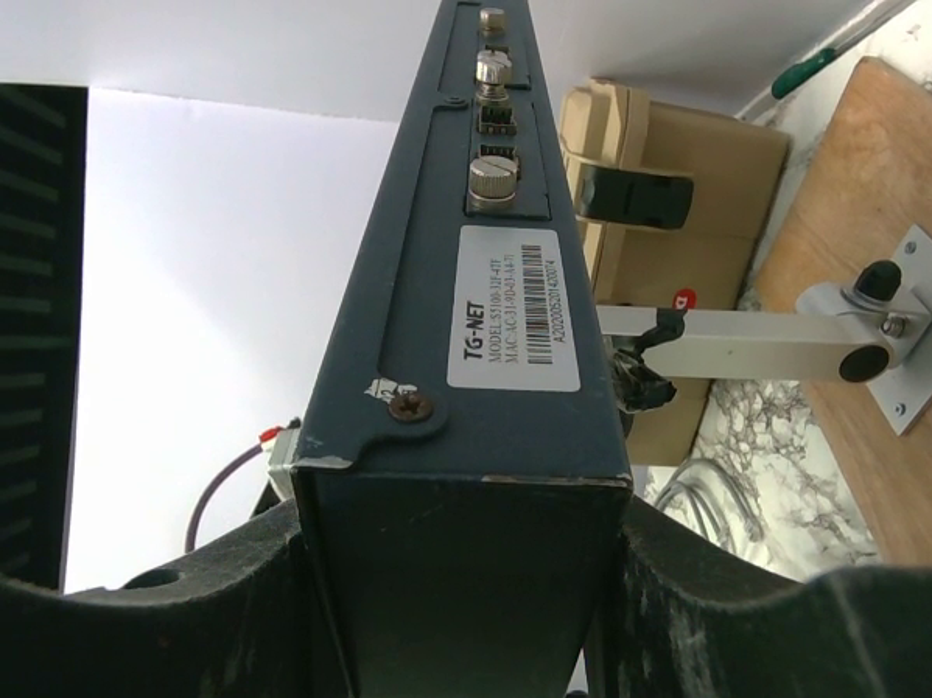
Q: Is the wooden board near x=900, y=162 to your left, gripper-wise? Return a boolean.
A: False
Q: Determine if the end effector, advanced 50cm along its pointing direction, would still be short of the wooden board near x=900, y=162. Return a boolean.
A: False
